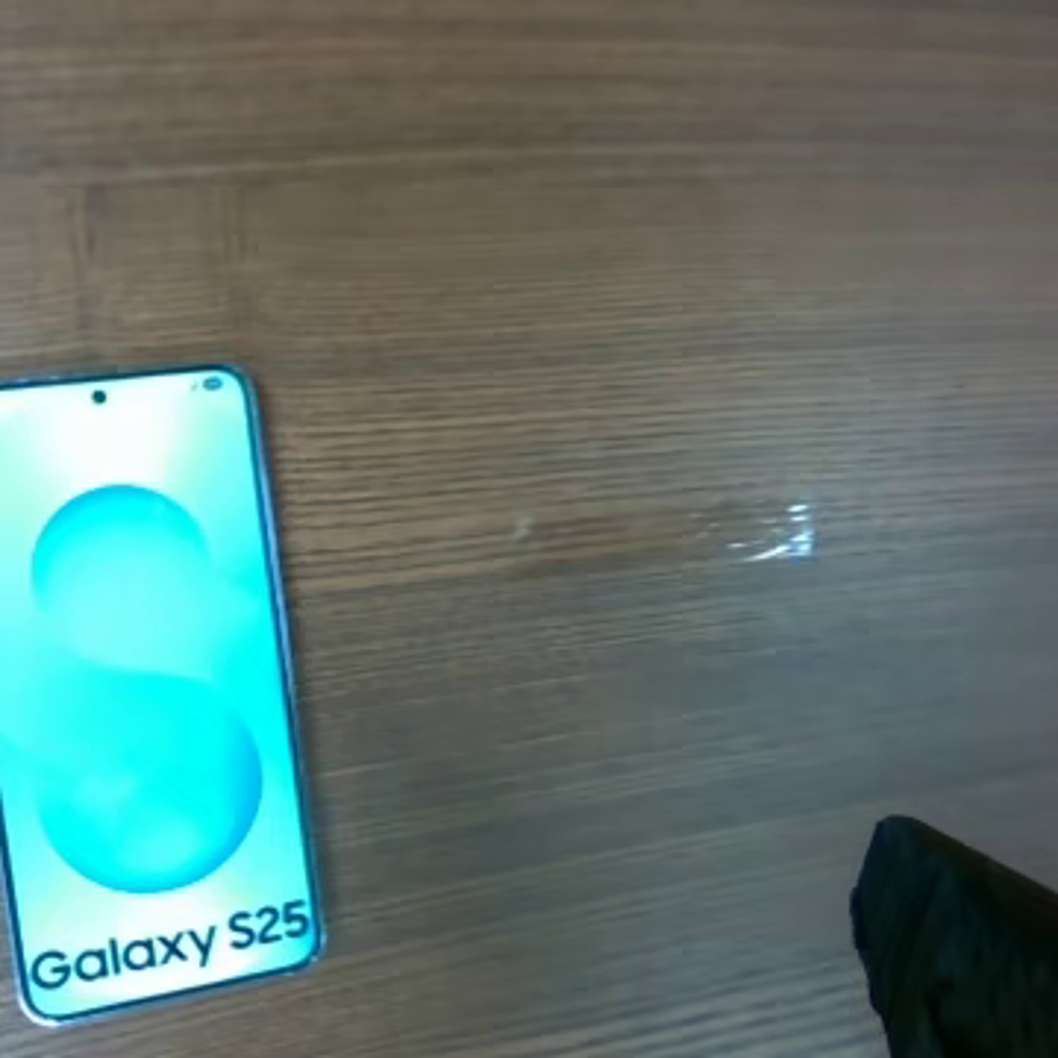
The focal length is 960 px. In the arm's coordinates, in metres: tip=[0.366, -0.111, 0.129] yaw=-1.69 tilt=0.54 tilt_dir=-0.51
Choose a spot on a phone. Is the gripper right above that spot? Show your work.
Phone: pixel (101, 468)
Where the gripper would land: (269, 691)
Offset right in the image ~ -0.040 m
Offset up in the image ~ 0.052 m
Image right, in the arm's axes = (cos(yaw), sin(yaw)) = (cos(-1.69), sin(-1.69)) = (-0.119, -0.993)
Image up, in the arm's axes = (-sin(yaw), cos(yaw)) = (0.993, -0.119)
Move = offset right * image right + offset up * image up = -0.040 * (-0.119, -0.993) + 0.052 * (0.993, -0.119) = (0.056, 0.034) m
Goal = tip + move = (0.366, -0.111) + (0.056, 0.034) = (0.422, -0.077) m
Length of the move = sqrt(0.056**2 + 0.034**2) = 0.066 m
Lined up (within 0.02 m)? 0.066 >= 0.02, so no
